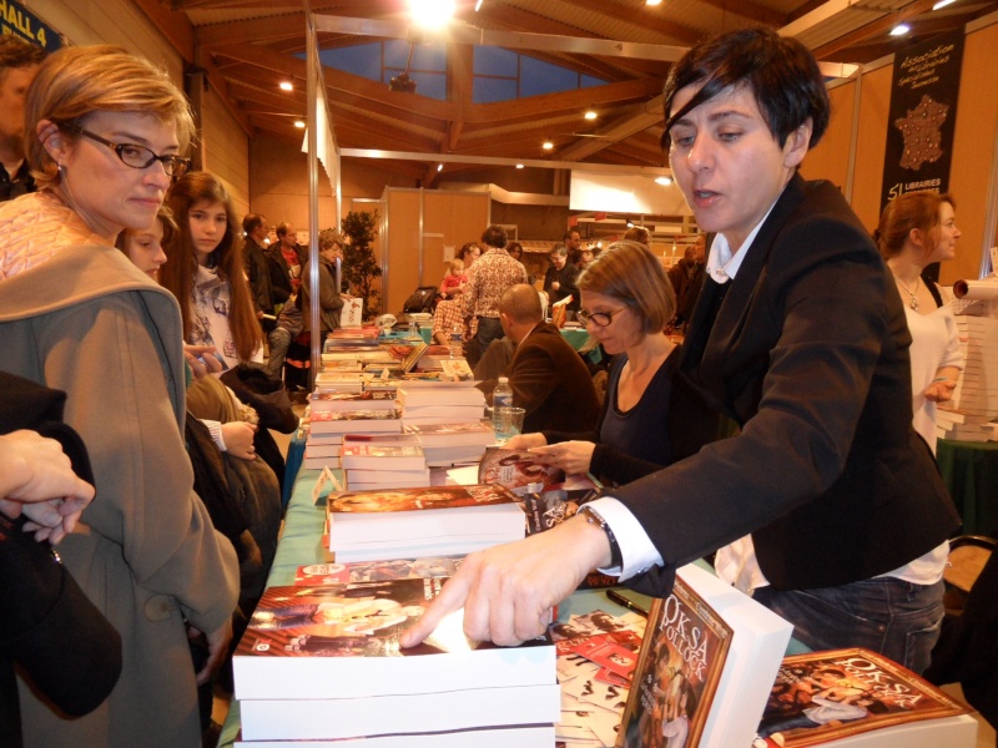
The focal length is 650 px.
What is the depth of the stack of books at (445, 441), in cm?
181.2
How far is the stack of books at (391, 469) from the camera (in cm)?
151.0
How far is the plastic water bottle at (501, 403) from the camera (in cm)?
237.9
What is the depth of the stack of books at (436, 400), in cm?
204.9
